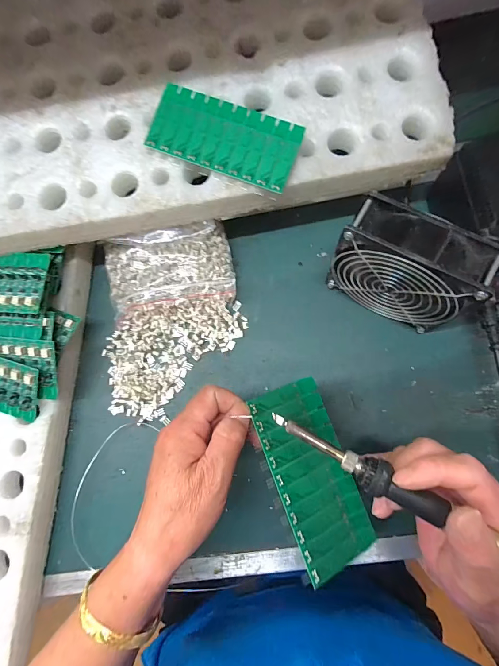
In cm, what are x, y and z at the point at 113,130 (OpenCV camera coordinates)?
(-13.4, -19.9, 31.0)

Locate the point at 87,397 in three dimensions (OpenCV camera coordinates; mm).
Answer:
(-187, 74, 363)

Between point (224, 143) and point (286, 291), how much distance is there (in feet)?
0.526

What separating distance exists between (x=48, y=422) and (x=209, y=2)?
45.9cm

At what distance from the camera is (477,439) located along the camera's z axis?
1.015ft

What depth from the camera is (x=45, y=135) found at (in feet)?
1.016

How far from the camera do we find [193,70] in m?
0.314

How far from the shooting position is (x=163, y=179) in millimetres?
302

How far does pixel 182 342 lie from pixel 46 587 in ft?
0.924

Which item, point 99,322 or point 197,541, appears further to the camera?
point 99,322

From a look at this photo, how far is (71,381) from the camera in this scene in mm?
357

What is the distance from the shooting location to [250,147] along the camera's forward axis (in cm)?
28.7

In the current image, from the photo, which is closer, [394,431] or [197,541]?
[197,541]

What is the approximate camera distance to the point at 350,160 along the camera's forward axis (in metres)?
0.289

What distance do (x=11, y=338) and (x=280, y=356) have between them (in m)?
0.279

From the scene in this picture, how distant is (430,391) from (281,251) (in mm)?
223

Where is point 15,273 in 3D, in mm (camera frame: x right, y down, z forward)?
(-238, -60, 319)

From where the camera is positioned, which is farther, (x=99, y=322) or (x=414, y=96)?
(x=99, y=322)

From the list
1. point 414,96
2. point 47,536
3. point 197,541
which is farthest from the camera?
point 47,536

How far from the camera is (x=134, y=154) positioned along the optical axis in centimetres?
30.5

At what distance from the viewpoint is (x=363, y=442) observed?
0.319 meters

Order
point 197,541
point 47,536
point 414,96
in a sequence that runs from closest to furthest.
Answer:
point 197,541, point 414,96, point 47,536

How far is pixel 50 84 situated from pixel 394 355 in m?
0.451
